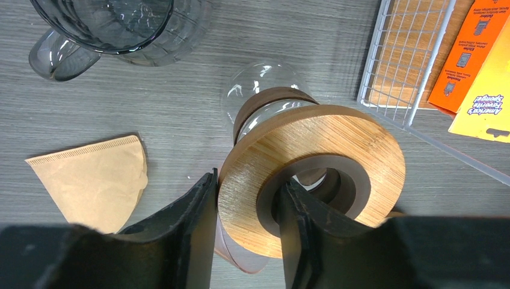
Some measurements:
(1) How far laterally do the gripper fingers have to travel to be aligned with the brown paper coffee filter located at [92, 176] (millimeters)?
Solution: 165 mm left.
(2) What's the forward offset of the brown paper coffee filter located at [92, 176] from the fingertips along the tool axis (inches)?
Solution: Estimated 2.6 in.
